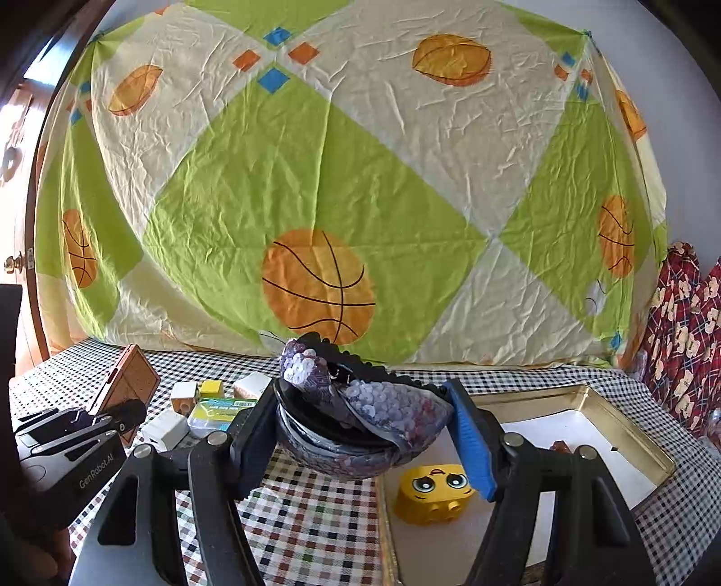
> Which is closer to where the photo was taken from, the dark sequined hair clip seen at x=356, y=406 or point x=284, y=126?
the dark sequined hair clip seen at x=356, y=406
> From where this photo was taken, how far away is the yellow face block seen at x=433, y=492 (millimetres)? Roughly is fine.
~165 millimeters
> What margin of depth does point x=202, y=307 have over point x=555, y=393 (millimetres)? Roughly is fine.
~110 millimeters
